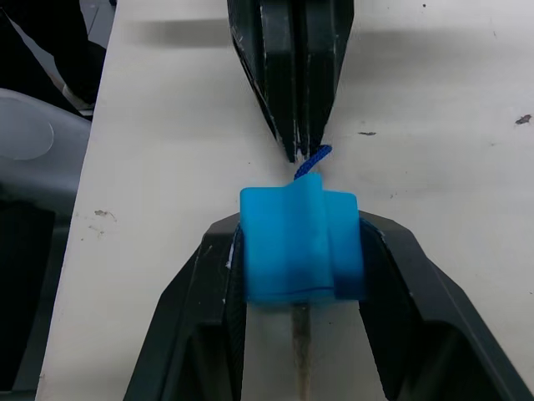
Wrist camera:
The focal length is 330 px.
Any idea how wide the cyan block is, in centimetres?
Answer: 2.9 centimetres.
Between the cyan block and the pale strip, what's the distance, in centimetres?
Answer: 3.1 centimetres.
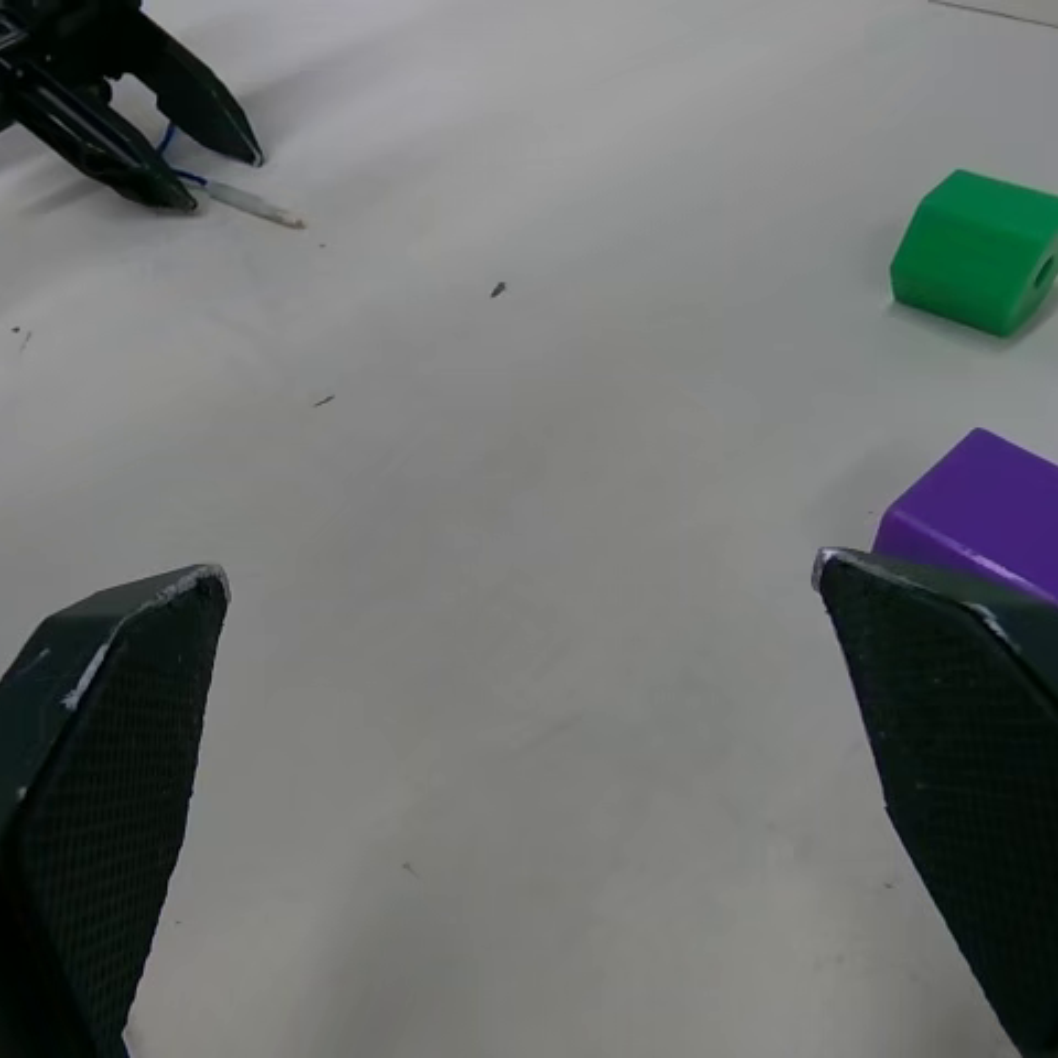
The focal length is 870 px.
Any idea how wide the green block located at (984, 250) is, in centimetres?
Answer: 3.5 centimetres.
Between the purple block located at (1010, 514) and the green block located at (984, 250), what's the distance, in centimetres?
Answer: 8.3 centimetres.
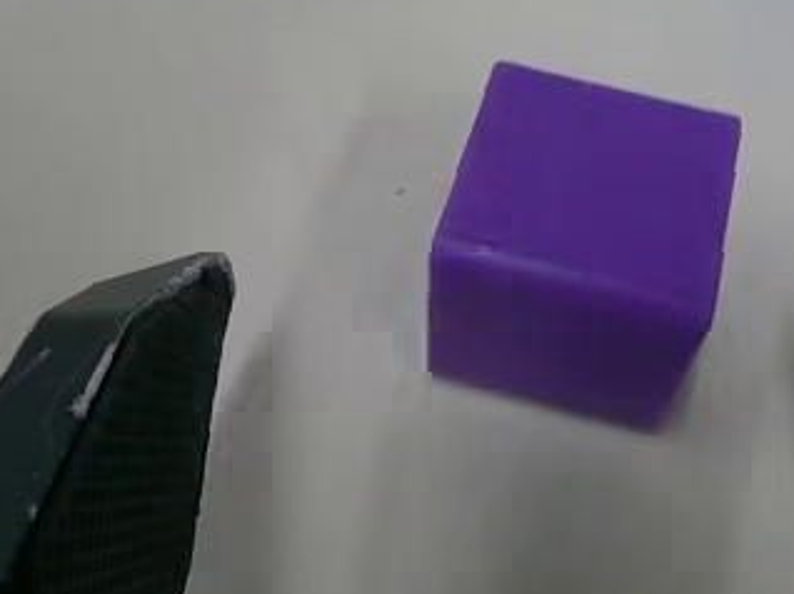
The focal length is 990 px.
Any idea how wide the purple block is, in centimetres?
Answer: 2.8 centimetres.
